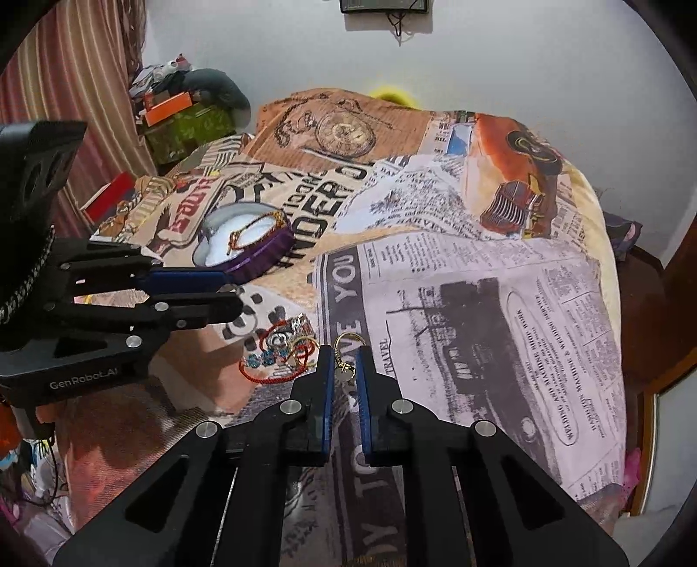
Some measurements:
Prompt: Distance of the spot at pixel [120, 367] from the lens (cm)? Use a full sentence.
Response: The spot at pixel [120, 367] has a depth from the camera of 7.4 centimetres.

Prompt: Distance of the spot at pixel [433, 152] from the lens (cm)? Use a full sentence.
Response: The spot at pixel [433, 152] has a depth from the camera of 51.6 centimetres.

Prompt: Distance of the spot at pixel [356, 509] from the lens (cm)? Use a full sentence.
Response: The spot at pixel [356, 509] has a depth from the camera of 8.9 centimetres.

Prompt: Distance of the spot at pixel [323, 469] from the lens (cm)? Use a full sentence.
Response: The spot at pixel [323, 469] has a depth from the camera of 10.6 centimetres.

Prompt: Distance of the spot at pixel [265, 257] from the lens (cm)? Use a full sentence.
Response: The spot at pixel [265, 257] has a depth from the camera of 24.3 centimetres.

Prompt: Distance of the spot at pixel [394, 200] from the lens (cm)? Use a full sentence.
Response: The spot at pixel [394, 200] has a depth from the camera of 28.3 centimetres.

